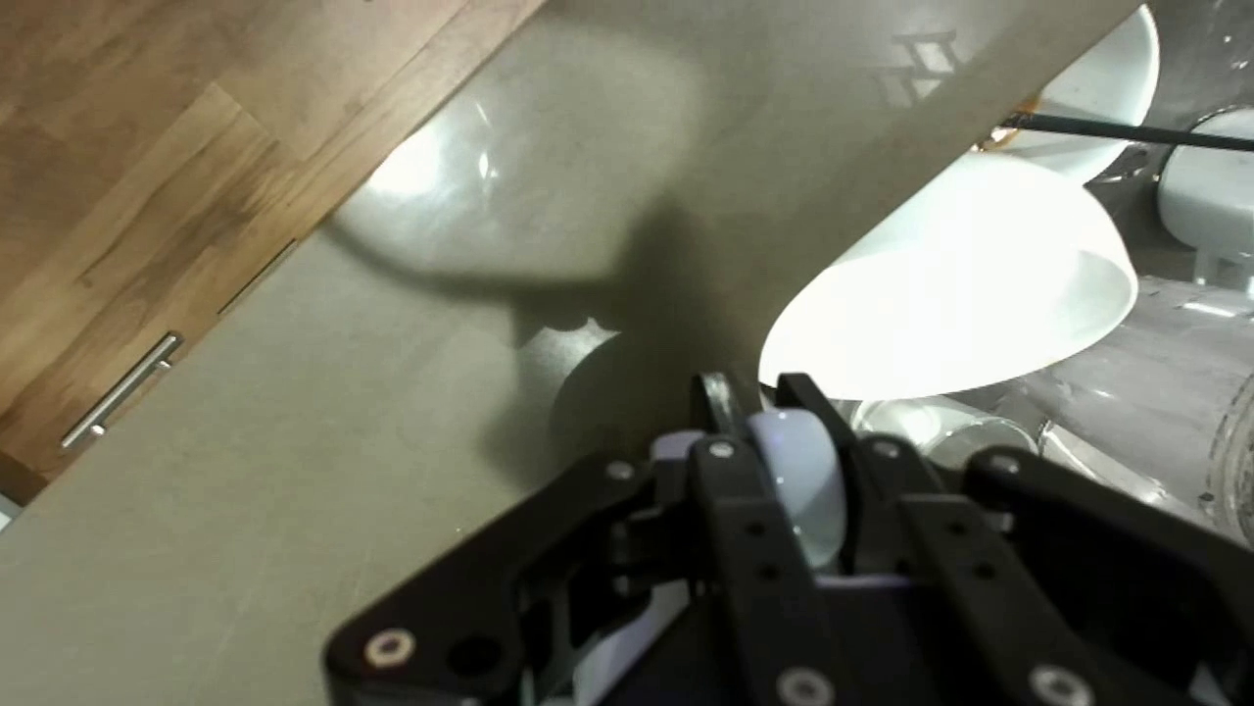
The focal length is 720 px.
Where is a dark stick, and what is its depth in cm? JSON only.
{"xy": [1173, 135], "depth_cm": 31.1}
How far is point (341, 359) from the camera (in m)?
0.181
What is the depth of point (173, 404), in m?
0.179
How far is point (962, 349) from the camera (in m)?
0.352
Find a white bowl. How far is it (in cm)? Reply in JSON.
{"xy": [982, 287], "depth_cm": 32.0}
